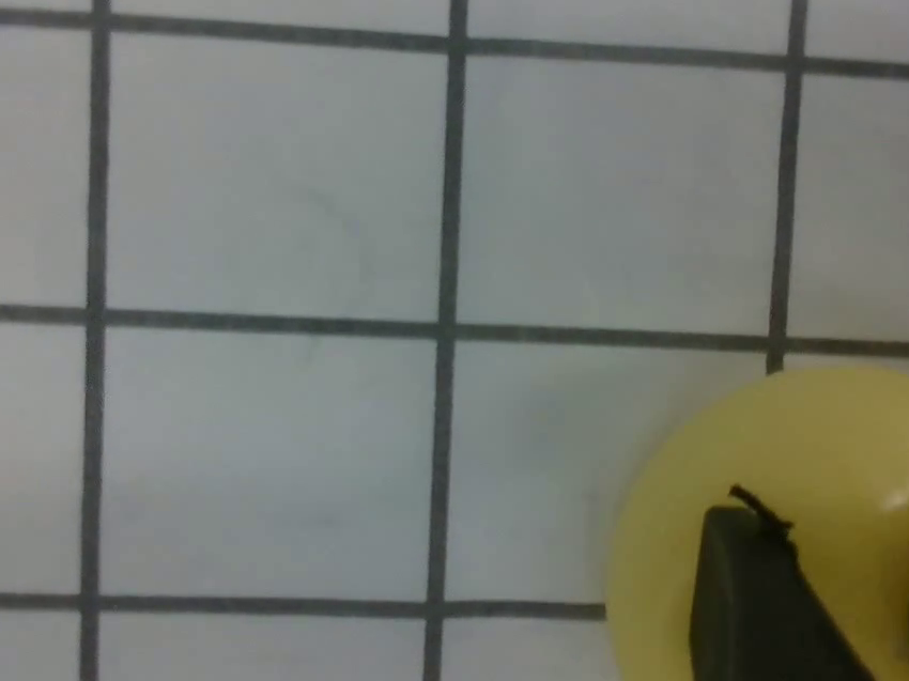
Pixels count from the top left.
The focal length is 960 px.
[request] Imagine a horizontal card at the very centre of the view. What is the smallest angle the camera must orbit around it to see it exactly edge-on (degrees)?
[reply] 85
